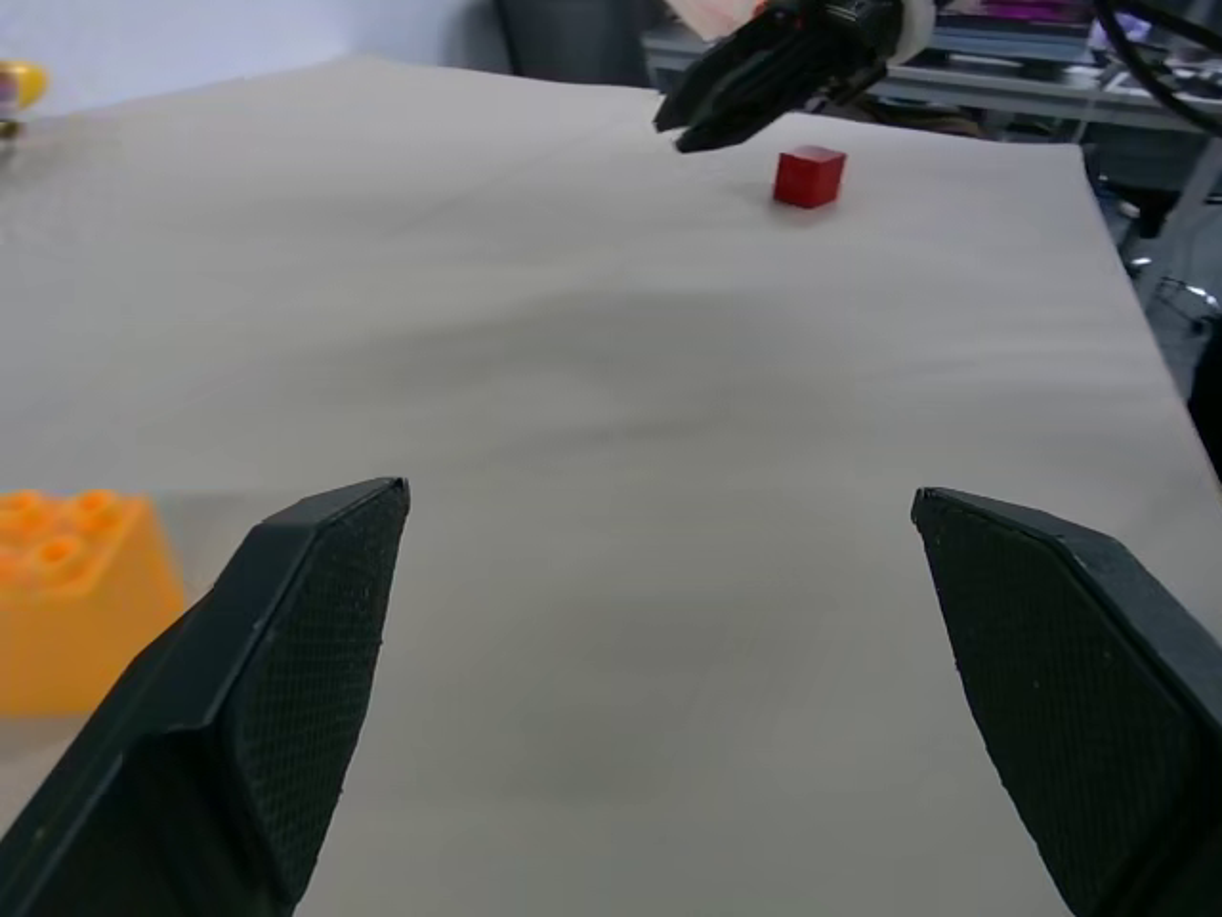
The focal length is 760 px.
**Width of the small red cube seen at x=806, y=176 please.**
Close to 4.5 cm.

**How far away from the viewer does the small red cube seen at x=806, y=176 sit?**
Estimated at 48.1 cm.

